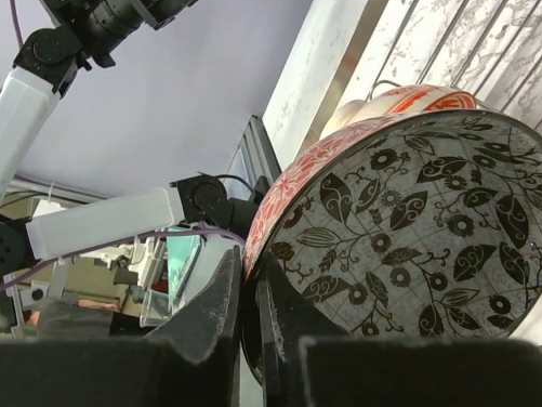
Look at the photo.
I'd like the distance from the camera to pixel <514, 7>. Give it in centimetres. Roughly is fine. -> Approximately 32 cm
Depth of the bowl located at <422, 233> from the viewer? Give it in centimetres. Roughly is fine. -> Approximately 18 cm
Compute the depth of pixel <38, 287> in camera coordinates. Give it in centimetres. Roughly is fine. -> Approximately 88 cm
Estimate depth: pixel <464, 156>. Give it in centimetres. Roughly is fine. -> Approximately 16 cm
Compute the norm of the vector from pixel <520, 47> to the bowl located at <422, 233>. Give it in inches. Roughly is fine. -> Approximately 8 in
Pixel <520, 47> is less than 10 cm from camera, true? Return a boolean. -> False
